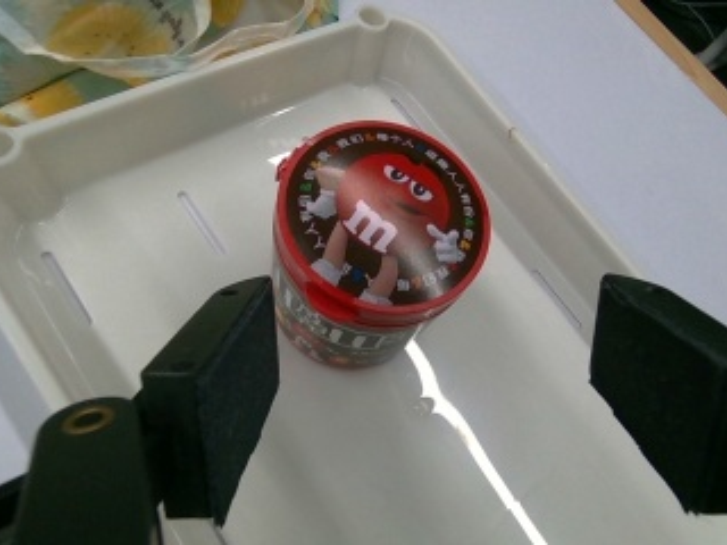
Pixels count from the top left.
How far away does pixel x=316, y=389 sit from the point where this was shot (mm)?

196 mm

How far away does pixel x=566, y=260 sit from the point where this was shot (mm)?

229 mm

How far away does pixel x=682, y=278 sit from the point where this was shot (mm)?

258 mm

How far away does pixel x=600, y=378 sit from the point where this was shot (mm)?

94 mm

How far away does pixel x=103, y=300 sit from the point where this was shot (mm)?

194 mm

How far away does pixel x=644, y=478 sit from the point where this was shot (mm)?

207 mm

